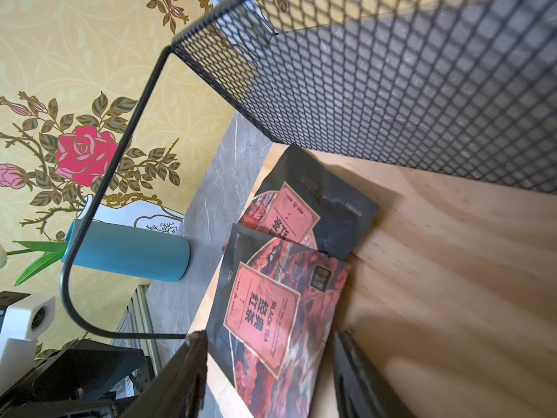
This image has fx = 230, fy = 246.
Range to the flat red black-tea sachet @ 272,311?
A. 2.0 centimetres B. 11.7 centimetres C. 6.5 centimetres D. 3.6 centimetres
B
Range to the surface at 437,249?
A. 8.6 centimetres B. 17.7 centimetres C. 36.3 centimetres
A
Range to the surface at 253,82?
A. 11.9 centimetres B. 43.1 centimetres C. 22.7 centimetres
A
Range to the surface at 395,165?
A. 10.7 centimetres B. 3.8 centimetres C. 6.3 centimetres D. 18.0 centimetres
A
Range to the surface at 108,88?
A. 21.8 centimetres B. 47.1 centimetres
B
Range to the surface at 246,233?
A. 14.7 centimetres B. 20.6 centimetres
A
